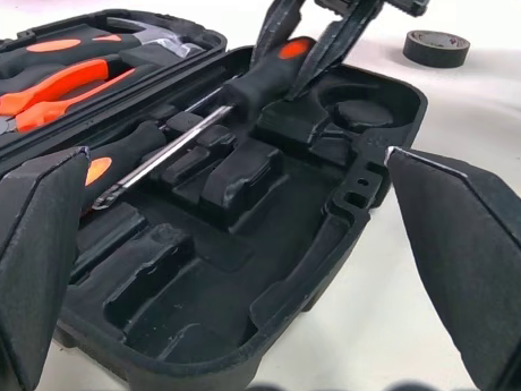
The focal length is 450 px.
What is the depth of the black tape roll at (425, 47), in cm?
36.3
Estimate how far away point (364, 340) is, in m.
0.16
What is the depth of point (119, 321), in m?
0.15
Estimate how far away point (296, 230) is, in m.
0.19
